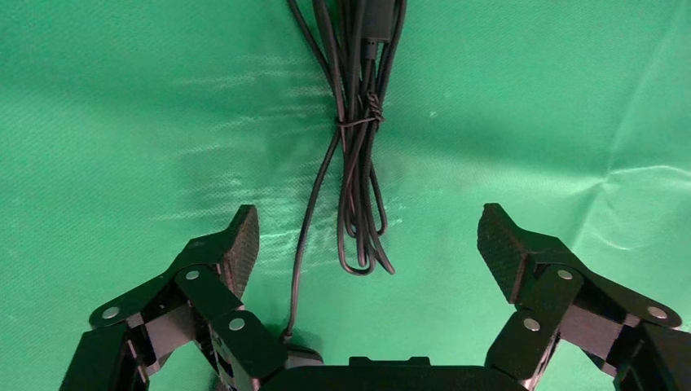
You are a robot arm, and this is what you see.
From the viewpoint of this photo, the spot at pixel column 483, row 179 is 0.184 m away.
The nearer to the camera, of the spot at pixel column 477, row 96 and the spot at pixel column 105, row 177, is the spot at pixel column 105, row 177.
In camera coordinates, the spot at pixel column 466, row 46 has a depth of 0.159 m.
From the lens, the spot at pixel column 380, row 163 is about 0.167 m away.
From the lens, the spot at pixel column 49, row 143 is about 0.130 m away.
